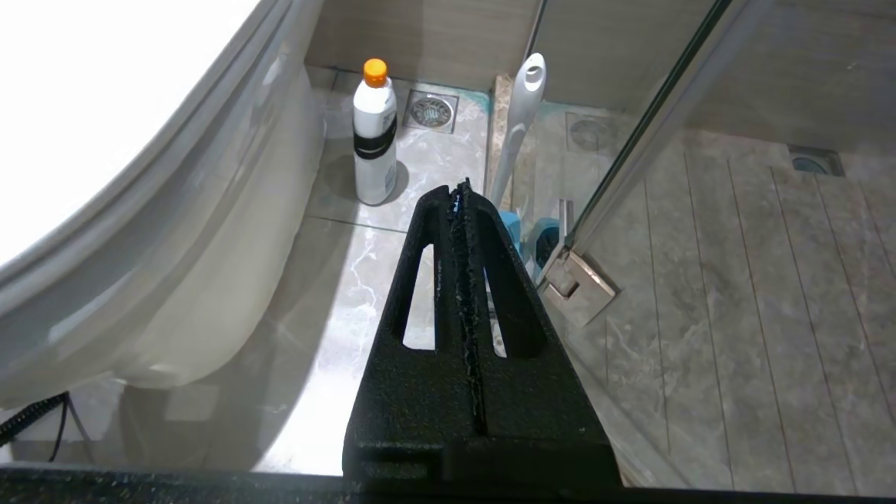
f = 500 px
the round floor drain at x=431, y=113 / the orange cap at x=374, y=71 distance (millimeters)	328
the cleaner breadth (millimeters)	61
the cleaner camera distance (millimeters)	675
